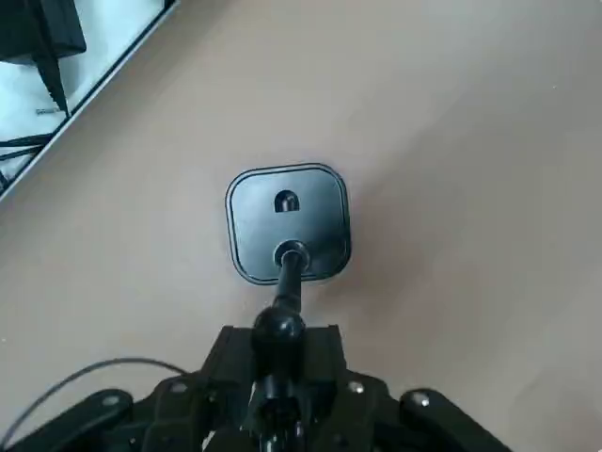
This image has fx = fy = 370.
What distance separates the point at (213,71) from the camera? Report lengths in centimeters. around 38.0 cm
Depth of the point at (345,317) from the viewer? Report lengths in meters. around 0.401 m
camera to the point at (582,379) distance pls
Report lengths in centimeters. around 40.9 cm
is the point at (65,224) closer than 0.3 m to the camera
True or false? false
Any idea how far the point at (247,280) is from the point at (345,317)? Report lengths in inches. around 4.5 in
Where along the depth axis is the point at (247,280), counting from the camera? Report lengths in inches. around 15.1 in
